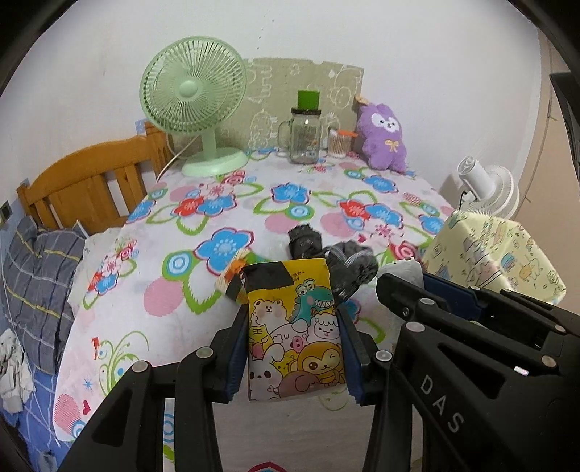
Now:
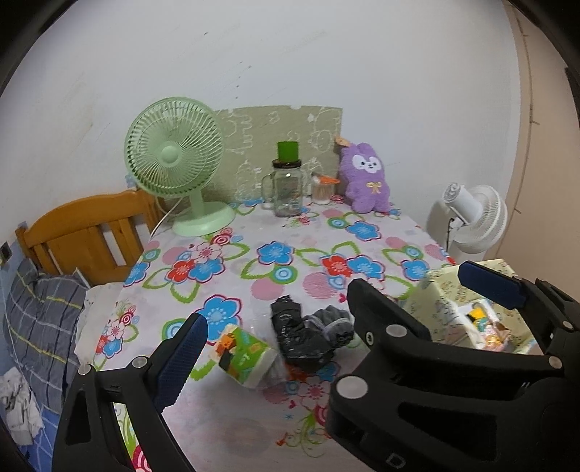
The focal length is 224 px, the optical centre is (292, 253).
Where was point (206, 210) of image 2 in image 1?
[218, 153]
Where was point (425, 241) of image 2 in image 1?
[440, 202]
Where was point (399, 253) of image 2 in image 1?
[416, 208]
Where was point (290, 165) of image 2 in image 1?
[309, 111]
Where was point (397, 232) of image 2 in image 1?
[413, 190]
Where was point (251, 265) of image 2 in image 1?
[265, 202]
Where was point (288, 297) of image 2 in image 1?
[308, 226]
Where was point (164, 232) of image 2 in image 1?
[172, 174]
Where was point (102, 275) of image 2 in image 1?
[104, 226]
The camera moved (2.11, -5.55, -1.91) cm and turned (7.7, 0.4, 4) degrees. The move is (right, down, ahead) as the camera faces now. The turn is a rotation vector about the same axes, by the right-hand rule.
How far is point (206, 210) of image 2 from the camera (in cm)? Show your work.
Match in image 1: (218, 153)
Lens distortion: too large to triangulate
Depth by eye ≈ 56.0 cm
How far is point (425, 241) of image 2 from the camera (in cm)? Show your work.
Match in image 1: (440, 202)
Lens distortion: too large to triangulate
Depth by eye ≈ 47.2 cm
